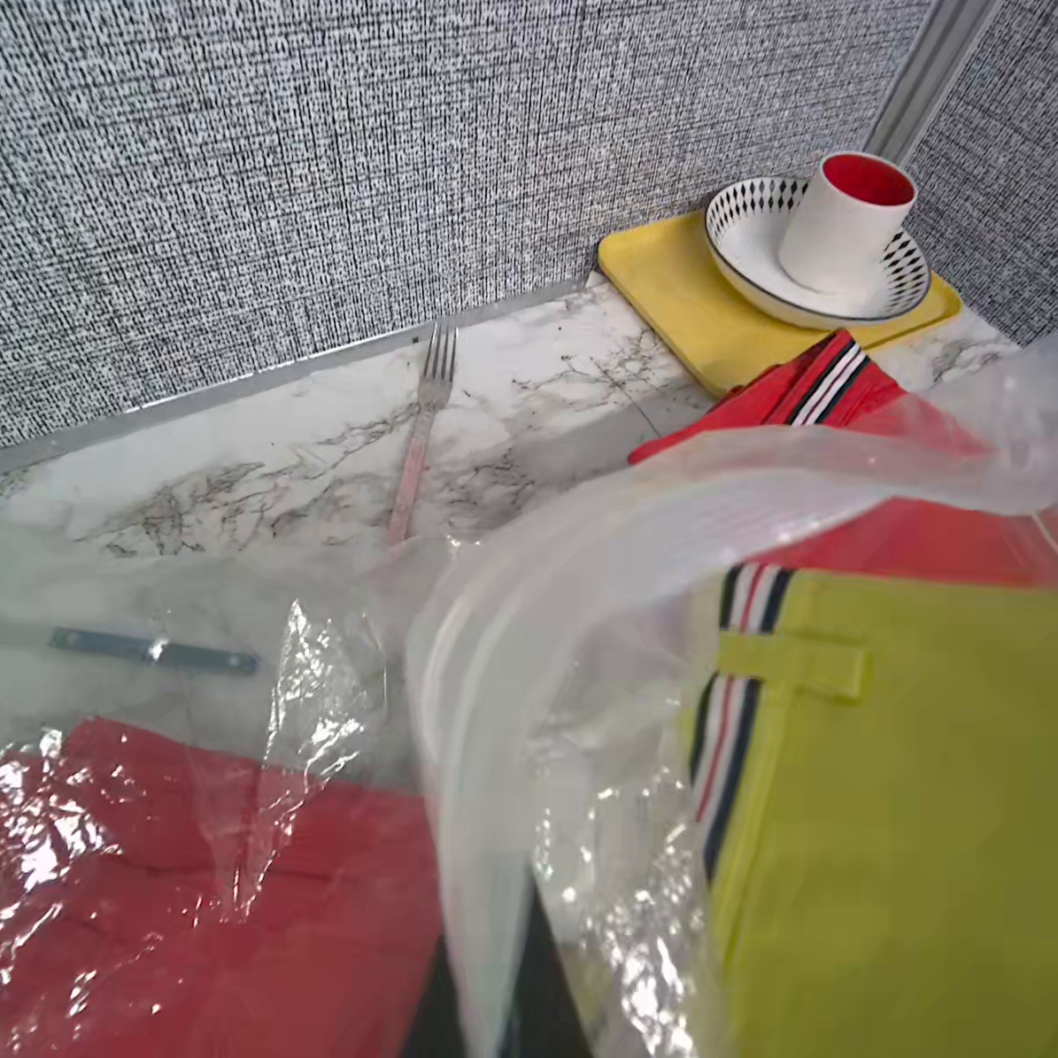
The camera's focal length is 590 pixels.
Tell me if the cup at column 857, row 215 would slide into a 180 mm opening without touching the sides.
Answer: Yes
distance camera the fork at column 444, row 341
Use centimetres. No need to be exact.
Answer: Roughly 48 cm
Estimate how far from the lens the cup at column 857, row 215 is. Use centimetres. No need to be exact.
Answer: Roughly 49 cm
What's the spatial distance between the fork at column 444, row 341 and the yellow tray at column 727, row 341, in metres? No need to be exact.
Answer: Roughly 0.24 m
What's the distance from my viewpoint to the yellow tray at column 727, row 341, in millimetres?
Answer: Roughly 504 mm
